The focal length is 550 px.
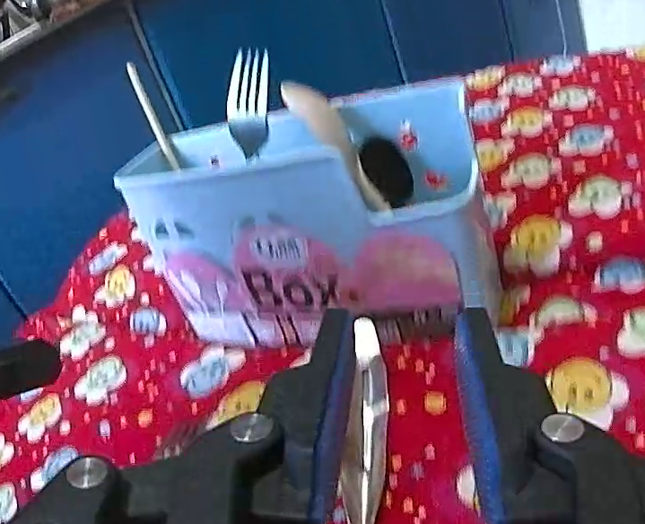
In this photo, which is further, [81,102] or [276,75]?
[276,75]

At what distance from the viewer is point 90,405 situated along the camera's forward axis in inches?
12.58

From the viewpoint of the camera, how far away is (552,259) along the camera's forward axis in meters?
0.284

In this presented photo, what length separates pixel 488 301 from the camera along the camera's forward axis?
26.6 centimetres

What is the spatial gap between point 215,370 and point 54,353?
0.387ft

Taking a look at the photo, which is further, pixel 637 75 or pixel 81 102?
pixel 81 102

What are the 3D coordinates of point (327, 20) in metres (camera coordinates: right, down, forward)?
(0.002, -0.431, 0.923)

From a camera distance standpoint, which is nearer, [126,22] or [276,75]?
[126,22]

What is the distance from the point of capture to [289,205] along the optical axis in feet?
0.811

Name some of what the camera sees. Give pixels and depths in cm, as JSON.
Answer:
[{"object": "knife", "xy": [370, 397], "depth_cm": 24.4}, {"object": "box", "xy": [310, 218], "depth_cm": 24.8}]

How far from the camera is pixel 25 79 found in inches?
26.23

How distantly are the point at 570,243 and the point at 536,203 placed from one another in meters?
0.042

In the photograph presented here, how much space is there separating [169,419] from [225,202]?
12.4 cm

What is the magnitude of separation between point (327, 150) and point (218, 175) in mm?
56

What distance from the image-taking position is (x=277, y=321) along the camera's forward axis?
0.972 feet

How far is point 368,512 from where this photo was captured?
201 mm

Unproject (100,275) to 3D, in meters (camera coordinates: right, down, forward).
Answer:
(-0.192, 0.016, 0.450)

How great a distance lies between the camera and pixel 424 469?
0.690ft
